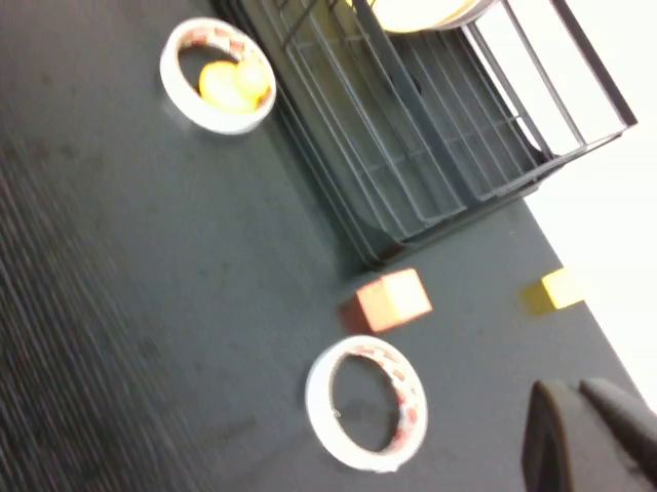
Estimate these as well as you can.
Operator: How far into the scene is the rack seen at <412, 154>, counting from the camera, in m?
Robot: 0.606 m
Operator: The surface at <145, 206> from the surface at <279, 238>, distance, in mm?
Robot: 109 mm
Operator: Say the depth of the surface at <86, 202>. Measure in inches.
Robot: 16.6 in
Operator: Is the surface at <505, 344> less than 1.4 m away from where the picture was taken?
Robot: Yes
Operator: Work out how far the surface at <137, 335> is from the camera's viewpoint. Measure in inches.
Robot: 16.0 in
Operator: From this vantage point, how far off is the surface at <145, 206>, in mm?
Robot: 444 mm
